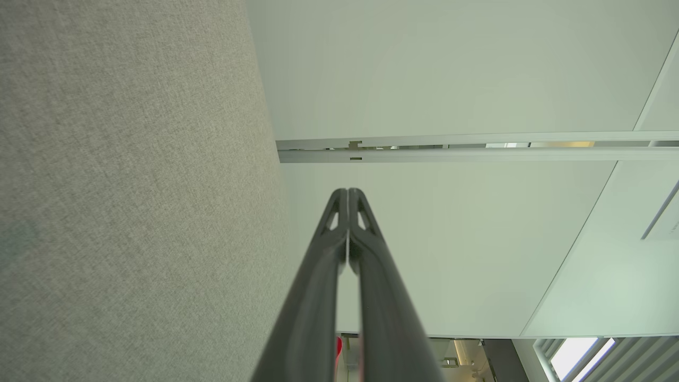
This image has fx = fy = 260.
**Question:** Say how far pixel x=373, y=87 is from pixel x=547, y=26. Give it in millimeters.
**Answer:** Roughly 403 mm

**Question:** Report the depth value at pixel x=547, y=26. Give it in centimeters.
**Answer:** Roughly 55.3 cm

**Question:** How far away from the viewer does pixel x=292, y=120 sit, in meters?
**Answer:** Roughly 0.710 m

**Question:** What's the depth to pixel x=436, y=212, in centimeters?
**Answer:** Roughly 85.5 cm

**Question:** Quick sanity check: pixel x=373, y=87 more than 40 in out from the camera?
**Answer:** Nope

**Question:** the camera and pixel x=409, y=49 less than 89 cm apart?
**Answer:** Yep

